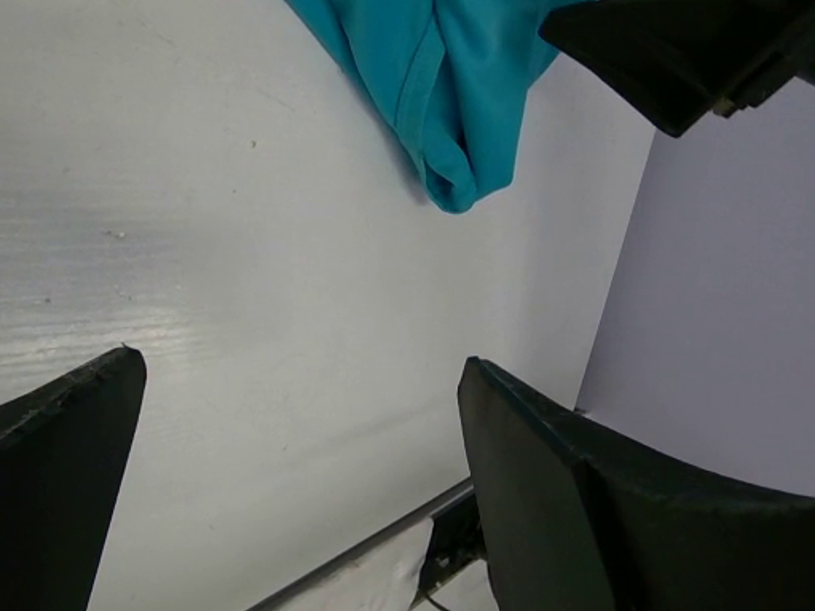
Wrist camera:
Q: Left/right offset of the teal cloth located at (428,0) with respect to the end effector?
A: right 5.4 cm
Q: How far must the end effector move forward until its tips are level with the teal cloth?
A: 21.6 cm
